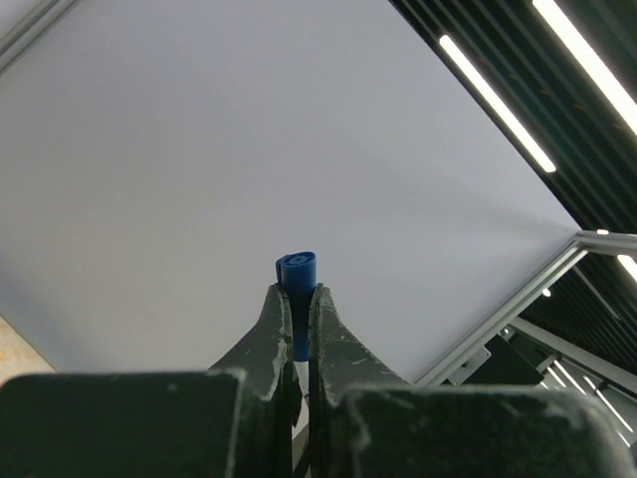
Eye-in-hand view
Relative to the camera, the surface at <4, 30> sits at a depth of 0.758m.
Relative to the camera, the surface at <562, 23> sits at a depth of 2.000m.
Relative to the camera, the surface at <72, 44> sits at a depth of 0.795m.
Relative to the camera, the surface at <264, 195> sits at a depth of 0.842m.
Relative to the camera, the surface at <632, 375> sits at a depth of 4.306m.
Relative to the camera, the surface at <194, 41> sits at a depth of 0.811m.
Going straight from the surface at <264, 195> to the surface at <319, 271> covers 0.186m.
From the lens, the surface at <319, 271> is about 0.861m away.
